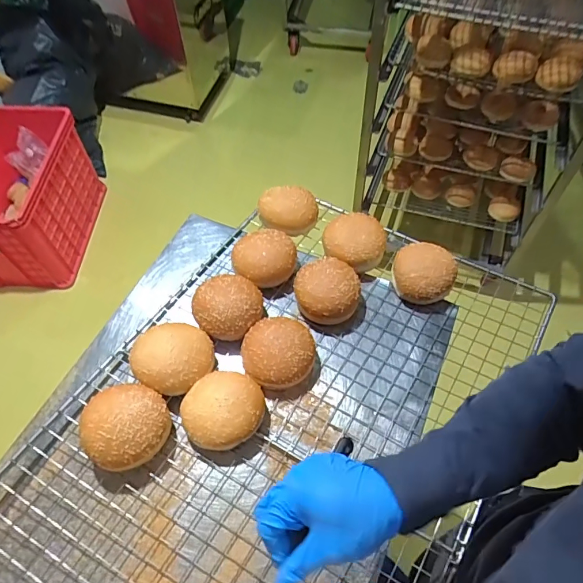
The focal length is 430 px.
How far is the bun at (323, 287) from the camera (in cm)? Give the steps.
Edge pixels: (327, 256), (327, 326)
True size ≈ 10.9 cm
Apparent size = 326 - 256 = 70 px
Depth = focal length · true size / apparent size = 430 · 10.9 / 70 = 67.0 cm
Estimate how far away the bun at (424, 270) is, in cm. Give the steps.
Edge pixels: (391, 273), (457, 273)
True size ≈ 10.6 cm
Apparent size = 457 - 391 = 66 px
Depth = focal length · true size / apparent size = 430 · 10.6 / 66 = 69.1 cm
